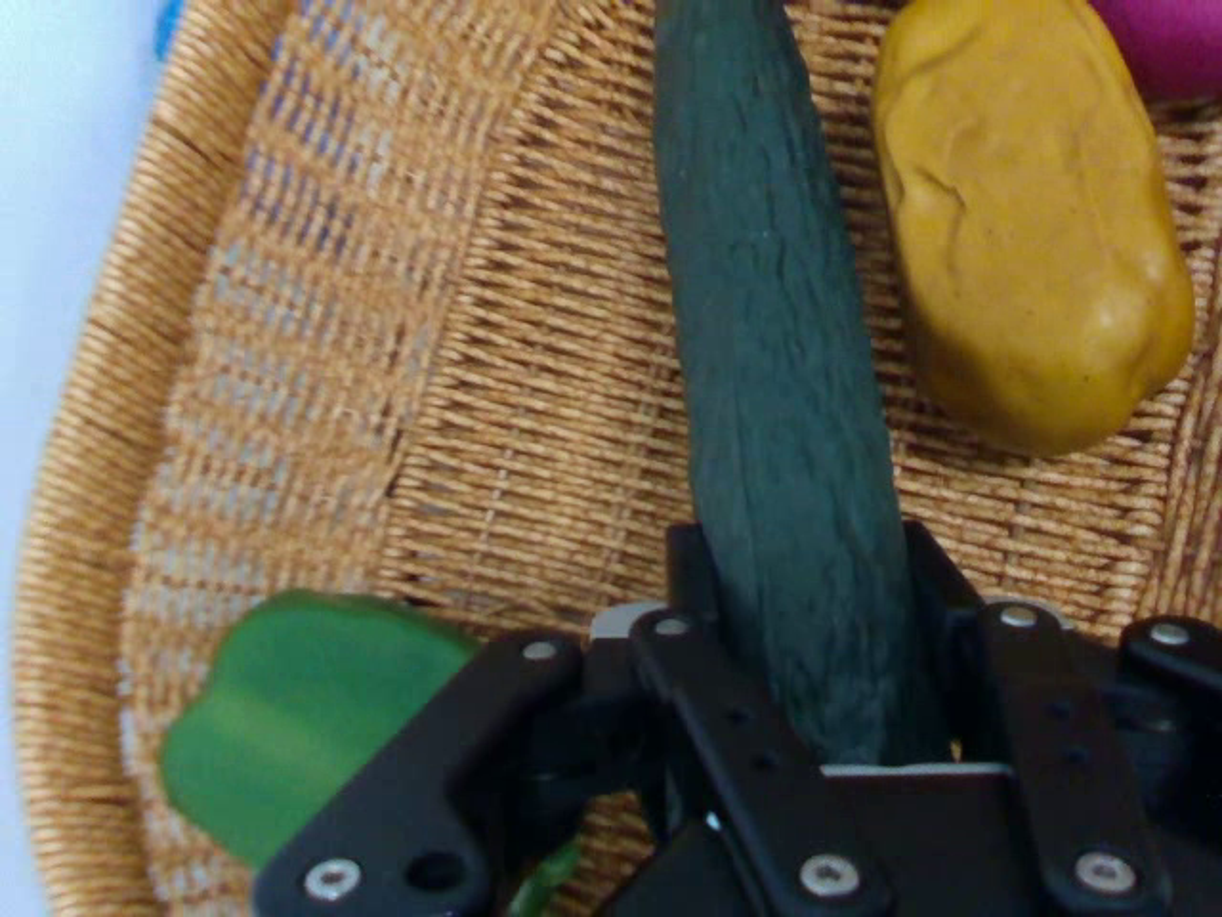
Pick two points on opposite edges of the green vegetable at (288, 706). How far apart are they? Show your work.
True size: about 5.8 cm
Endpoints: (182, 813), (393, 602)
Size in pixels = sqrt((393 - 182)^2 + (813 - 602)^2) = 298 px
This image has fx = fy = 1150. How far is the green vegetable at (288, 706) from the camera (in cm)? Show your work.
Depth = focal length * true size / size in pixels = 1150 * 5.8 / 298 = 22.4 cm
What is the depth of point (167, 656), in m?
0.27
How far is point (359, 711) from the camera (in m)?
0.22
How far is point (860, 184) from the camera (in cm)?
27.2
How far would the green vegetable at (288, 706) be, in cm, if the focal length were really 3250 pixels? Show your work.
Depth = focal length * true size / size in pixels = 3250 * 5.8 / 298 = 63.3 cm
